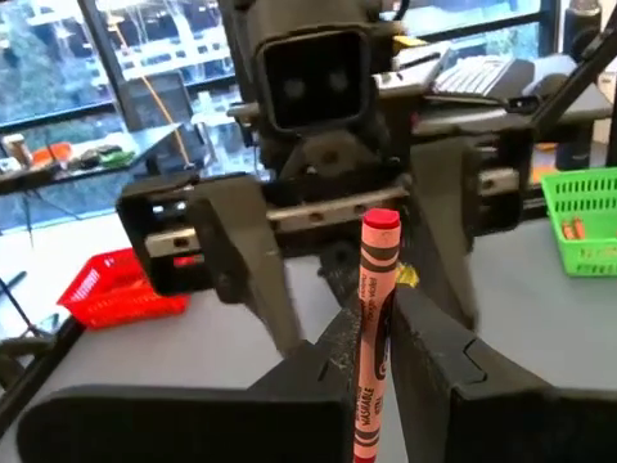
Query: Find the distance between the surface at <95, 122> and the camera. Use centimeters. Digits only.
Result: 314.0
Query: Where along the depth axis is the surface at <572, 311>, counting from the camera (centimeters)? Digits only.
Result: 39.0
Query: Which is more close to camera, the surface at <48, 169> or the surface at <370, 251>?
Result: surface at <370, 251>
Query: What's the 3D distance the surface at <572, 311> to the surface at <48, 169> (centimeters)? Digits only.
Result: 198.2
